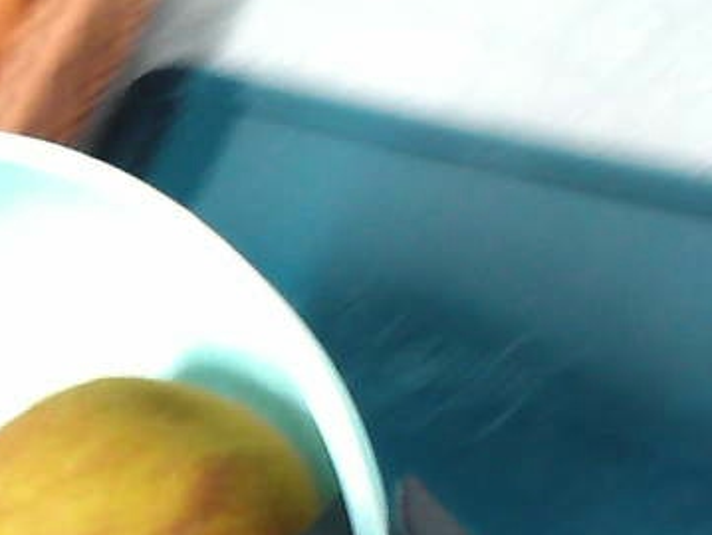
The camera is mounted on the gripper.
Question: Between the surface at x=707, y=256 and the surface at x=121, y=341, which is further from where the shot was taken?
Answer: the surface at x=707, y=256

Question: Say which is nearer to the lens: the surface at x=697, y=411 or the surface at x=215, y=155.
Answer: the surface at x=697, y=411

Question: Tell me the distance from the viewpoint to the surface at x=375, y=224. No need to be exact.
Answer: 29 centimeters

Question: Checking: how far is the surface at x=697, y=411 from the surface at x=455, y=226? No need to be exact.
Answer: 9 centimeters

